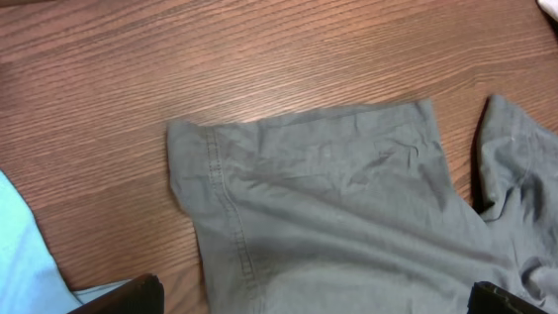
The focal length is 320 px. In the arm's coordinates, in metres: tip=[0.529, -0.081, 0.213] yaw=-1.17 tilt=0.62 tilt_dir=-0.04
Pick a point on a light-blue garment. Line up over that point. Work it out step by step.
Light-blue garment: pixel (38, 300)
Going straight down, the gripper lands at: (249, 236)
Offset right in the image ≈ -0.161 m
Offset up in the image ≈ -0.048 m
Image right, in the arm's axes = (cos(yaw), sin(yaw)) = (cos(-1.17), sin(-1.17)) = (0.390, -0.921)
Image up, in the arm's axes = (-sin(yaw), cos(yaw)) = (0.921, 0.390)
Move = offset right * image right + offset up * image up = -0.161 * (0.390, -0.921) + (-0.048) * (0.921, 0.390) = (-0.107, 0.130) m
New position = tip + move = (0.529, -0.081) + (-0.107, 0.130) = (0.422, 0.049) m
Length of the move = sqrt((-0.107)^2 + 0.130^2) = 0.168 m
Lined up before the move (within 0.02 m)? 0.168 >= 0.02, so no
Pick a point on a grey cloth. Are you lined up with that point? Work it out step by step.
Grey cloth: pixel (348, 247)
Going straight down, the gripper lands at: (249, 236)
Offset right in the image ≈ 0.101 m
Offset up in the image ≈ -0.013 m
Image right, in the arm's axes = (cos(yaw), sin(yaw)) = (cos(-1.17), sin(-1.17)) = (0.390, -0.921)
Image up, in the arm's axes = (-sin(yaw), cos(yaw)) = (0.921, 0.390)
Move = offset right * image right + offset up * image up = 0.101 * (0.390, -0.921) + (-0.013) * (0.921, 0.390) = (0.027, -0.098) m
New position = tip + move = (0.529, -0.081) + (0.027, -0.098) = (0.556, -0.179) m
Length of the move = sqrt(0.027^2 + (-0.098)^2) = 0.102 m
Lined up (within 0.02 m)? 0.102 >= 0.02, so no
